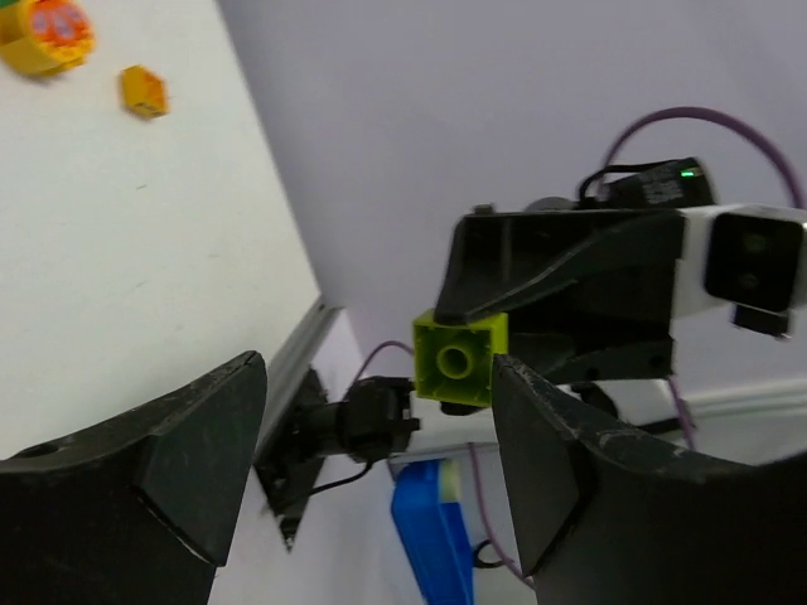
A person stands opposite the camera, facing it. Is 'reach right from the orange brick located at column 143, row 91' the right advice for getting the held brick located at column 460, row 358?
no

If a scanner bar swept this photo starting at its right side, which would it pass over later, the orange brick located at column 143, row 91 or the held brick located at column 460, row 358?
the orange brick

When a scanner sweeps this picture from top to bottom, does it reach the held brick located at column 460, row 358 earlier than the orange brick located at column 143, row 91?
no

